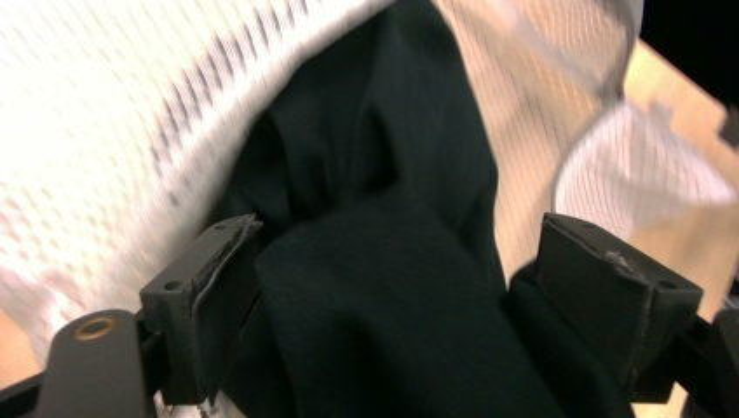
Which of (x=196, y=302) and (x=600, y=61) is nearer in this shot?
(x=196, y=302)

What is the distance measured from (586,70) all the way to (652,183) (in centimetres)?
9.6

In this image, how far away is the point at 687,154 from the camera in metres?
0.28

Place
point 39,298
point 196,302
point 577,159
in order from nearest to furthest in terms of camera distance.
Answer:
1. point 196,302
2. point 39,298
3. point 577,159

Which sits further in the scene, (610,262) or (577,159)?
(577,159)

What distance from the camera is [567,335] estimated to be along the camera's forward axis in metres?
0.08

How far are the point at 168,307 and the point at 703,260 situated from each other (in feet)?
1.07

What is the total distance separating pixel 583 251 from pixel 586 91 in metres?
0.26

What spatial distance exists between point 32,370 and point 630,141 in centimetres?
36.9

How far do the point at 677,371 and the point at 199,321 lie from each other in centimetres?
8.2

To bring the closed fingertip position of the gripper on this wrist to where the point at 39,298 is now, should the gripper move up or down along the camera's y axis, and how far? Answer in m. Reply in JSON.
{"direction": "down", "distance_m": 0.032}

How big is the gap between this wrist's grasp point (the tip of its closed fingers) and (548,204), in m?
0.17

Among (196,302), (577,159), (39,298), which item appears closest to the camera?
(196,302)

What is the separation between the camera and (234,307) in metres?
0.08

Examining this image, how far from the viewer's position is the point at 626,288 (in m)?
0.06

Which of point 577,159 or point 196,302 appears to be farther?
point 577,159

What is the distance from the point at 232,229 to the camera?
3.49 inches

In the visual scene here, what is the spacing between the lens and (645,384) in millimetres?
64

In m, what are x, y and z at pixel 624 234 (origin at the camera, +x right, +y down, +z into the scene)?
(0.169, 0.016, 0.249)

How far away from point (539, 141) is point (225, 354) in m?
0.24

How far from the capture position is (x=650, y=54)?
1.048 feet

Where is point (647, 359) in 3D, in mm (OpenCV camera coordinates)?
(46, 25, 63)

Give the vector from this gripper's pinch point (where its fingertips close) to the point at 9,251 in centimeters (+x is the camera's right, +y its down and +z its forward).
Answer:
(-17.1, 1.1, 5.4)

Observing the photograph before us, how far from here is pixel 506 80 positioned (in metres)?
0.27

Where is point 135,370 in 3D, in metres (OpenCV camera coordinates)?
(-0.035, 0.024, 0.055)

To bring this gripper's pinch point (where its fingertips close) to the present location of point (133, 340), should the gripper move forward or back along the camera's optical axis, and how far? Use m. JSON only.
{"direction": "back", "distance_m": 0.053}

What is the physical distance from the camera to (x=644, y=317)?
0.06m
